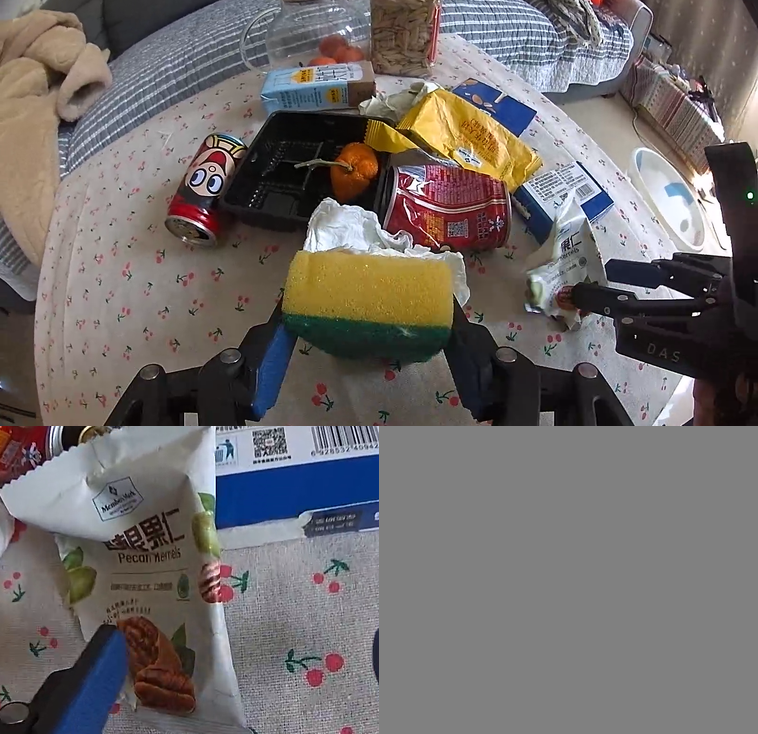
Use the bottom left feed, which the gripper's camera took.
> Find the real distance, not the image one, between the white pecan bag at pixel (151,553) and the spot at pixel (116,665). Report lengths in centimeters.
Estimated: 3.5 cm.
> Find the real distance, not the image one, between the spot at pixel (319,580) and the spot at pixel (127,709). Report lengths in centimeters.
Estimated: 8.0 cm.
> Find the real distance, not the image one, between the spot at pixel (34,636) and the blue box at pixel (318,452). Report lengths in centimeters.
Estimated: 12.6 cm.
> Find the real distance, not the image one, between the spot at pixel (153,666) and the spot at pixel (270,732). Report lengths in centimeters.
Estimated: 4.3 cm.
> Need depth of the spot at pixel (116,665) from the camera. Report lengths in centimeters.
The camera is 10.6 cm from the spot at pixel (116,665).
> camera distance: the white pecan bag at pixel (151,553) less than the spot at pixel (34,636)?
yep
